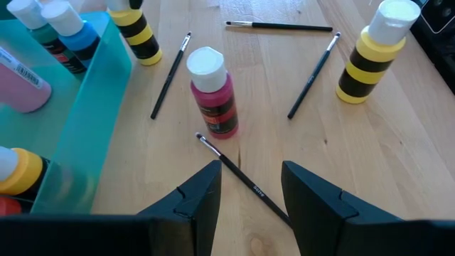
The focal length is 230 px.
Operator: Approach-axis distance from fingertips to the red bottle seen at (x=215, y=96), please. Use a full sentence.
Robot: In the pointing direction, the distance still to close between the jaws and the red bottle seen at (x=215, y=96) is 3.2 inches.
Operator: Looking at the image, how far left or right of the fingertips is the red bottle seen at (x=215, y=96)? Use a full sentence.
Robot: Centering the tool tip on the red bottle seen at (x=215, y=96) calls for a sideways translation of 0.8 inches left.
